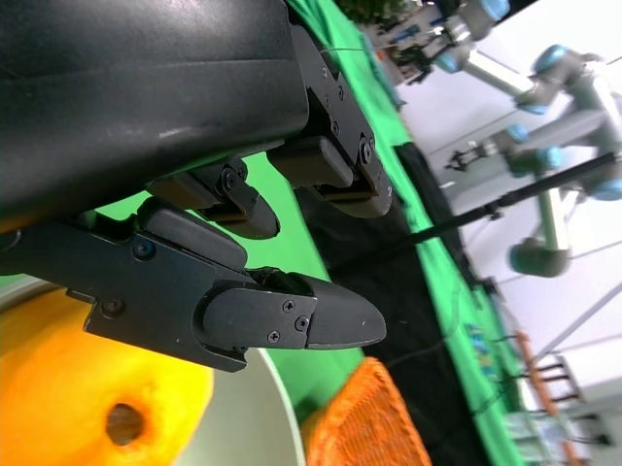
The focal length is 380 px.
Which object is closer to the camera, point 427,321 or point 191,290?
point 191,290

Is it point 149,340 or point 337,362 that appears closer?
point 149,340

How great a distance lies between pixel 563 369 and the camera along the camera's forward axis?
1.020m

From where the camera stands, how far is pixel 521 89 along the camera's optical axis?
1.321m

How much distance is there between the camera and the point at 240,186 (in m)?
0.156

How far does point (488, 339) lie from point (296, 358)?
76.7 cm

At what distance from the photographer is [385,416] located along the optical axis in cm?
40.2

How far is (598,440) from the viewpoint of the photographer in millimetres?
1136

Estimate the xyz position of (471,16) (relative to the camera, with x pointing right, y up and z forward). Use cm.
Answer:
(36.6, 52.1, 89.6)

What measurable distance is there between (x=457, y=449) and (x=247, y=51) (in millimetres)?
946

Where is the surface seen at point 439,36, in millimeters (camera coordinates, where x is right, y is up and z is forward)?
(303, 494, 939)

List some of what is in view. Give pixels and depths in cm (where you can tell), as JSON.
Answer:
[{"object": "basket", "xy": [374, 427], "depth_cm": 40.1}, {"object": "bread", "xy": [97, 408]}]

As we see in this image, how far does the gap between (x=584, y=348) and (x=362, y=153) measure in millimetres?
2008

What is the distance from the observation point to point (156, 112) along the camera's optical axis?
0.063 metres

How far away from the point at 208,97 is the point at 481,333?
3.358ft

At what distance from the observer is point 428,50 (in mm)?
959

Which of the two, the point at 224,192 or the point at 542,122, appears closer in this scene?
the point at 224,192

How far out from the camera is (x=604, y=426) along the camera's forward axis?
3.785 ft
